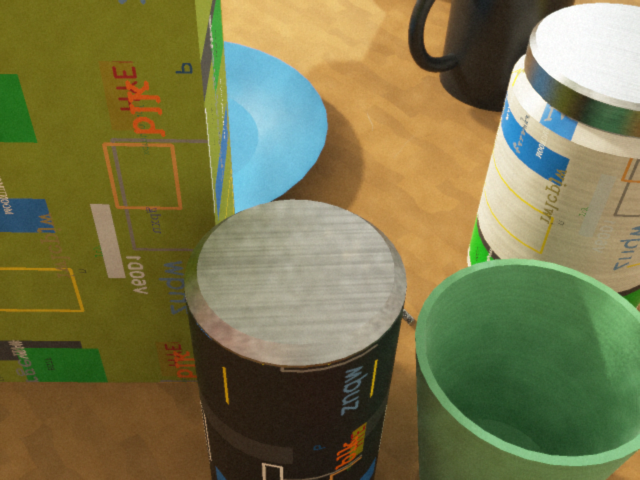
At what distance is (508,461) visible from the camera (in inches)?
8.63

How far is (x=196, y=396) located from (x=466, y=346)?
0.121 m

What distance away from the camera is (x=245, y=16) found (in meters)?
0.570

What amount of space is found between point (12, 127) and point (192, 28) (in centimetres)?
6.9

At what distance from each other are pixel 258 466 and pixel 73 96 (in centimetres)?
13.0

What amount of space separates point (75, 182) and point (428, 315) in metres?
0.127

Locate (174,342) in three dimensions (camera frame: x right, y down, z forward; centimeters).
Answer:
(-6.1, 4.3, 31.0)

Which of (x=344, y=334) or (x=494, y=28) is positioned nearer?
(x=344, y=334)

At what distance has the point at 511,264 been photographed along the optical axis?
269 millimetres

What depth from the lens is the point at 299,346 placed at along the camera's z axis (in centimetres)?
19.7

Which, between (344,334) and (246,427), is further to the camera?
(246,427)

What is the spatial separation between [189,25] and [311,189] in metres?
0.225

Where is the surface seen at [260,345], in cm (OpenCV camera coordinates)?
(-1.6, 2.8, 19.8)

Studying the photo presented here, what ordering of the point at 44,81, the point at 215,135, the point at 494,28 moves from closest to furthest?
1. the point at 44,81
2. the point at 215,135
3. the point at 494,28

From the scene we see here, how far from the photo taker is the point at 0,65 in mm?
216

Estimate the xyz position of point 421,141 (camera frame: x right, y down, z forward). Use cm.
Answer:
(6.4, -6.2, 46.4)

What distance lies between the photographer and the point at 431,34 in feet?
1.836

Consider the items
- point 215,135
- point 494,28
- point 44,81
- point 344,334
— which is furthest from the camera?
point 494,28

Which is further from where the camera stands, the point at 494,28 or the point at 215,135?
the point at 494,28

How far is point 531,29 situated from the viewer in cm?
44.8

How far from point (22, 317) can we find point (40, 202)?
66mm

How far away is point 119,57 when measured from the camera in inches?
8.46

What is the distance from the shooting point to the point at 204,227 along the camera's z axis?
0.263m
